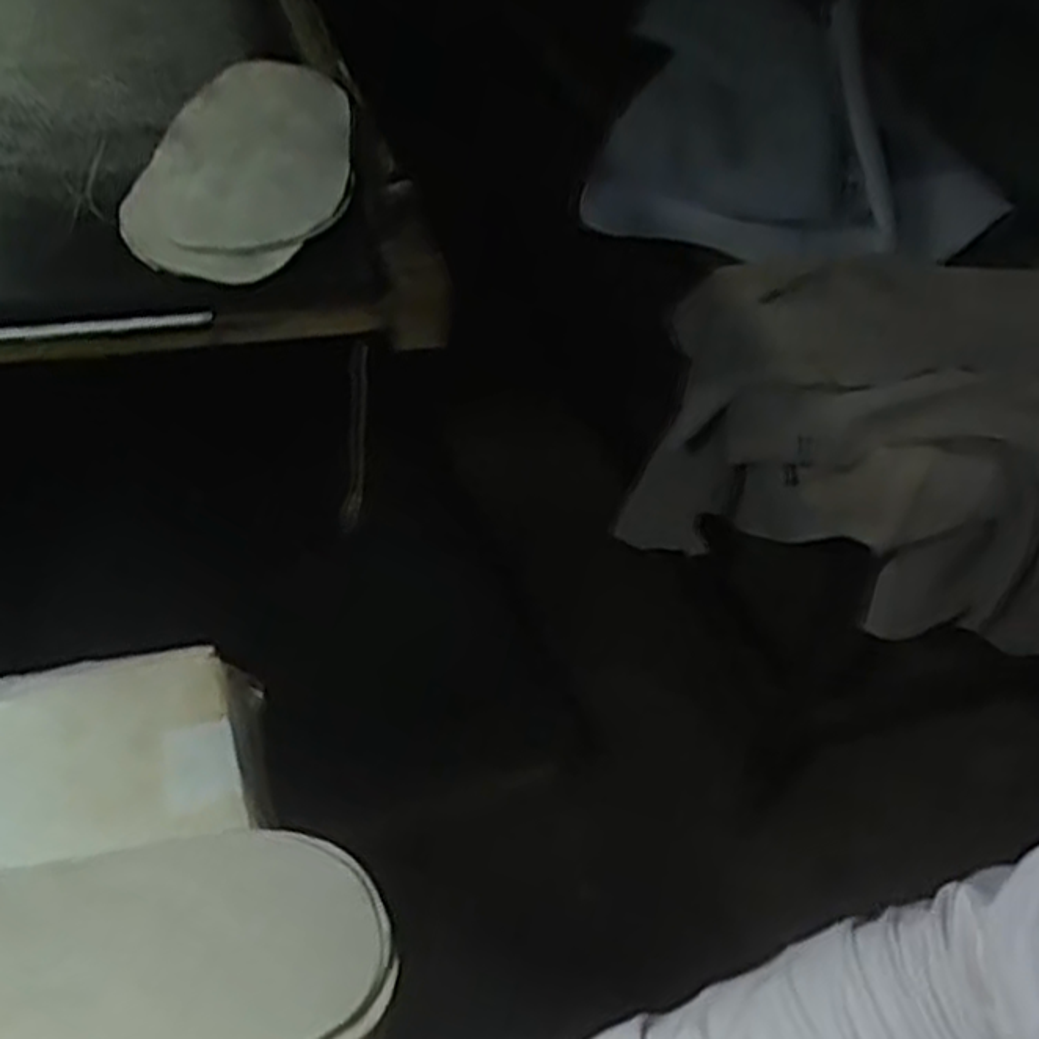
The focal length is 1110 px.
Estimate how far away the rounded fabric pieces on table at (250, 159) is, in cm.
76.8
